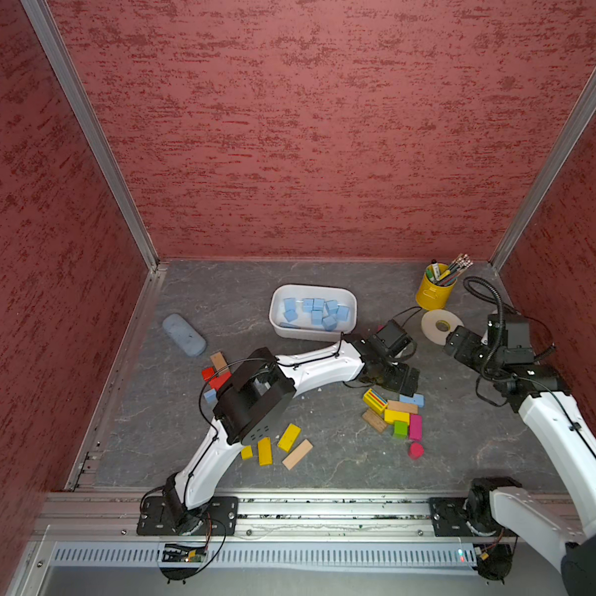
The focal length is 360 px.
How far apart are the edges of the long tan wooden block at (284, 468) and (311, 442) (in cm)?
8.2
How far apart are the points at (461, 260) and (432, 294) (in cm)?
12.4
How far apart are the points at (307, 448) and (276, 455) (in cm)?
7.2
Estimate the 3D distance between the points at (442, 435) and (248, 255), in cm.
81.1
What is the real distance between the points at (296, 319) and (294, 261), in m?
0.25
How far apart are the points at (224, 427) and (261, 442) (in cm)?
30.8
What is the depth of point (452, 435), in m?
0.87
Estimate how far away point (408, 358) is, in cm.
76.8
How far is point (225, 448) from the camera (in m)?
0.56
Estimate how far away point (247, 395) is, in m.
0.56
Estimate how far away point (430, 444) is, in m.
0.86
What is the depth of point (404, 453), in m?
0.84
